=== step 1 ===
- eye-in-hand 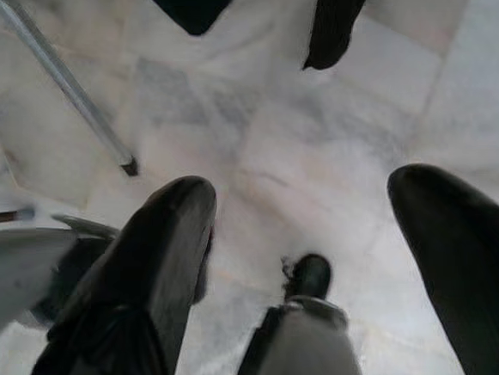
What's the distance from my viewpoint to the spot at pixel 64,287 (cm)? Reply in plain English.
Somewhere near 32.1 centimetres.

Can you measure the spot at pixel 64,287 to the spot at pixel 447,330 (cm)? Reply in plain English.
Roughly 32.9 centimetres.

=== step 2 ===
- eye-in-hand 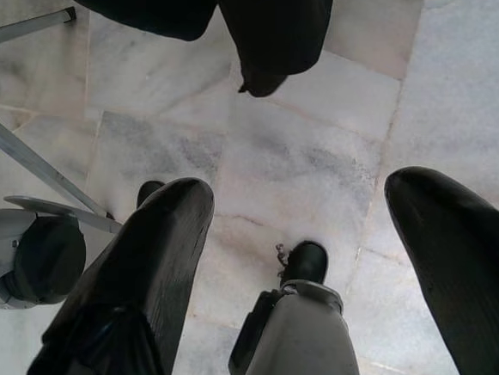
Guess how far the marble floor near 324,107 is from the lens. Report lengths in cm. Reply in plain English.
It's about 62.4 centimetres away.

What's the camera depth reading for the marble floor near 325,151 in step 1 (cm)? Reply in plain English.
Looks like 63.2 centimetres.

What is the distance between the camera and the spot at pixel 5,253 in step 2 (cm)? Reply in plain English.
31.4 centimetres or so.

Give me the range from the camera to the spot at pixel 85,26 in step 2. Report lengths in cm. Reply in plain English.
Its depth is about 70.8 centimetres.

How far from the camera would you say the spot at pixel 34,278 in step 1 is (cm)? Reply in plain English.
Maybe 29.1 centimetres.

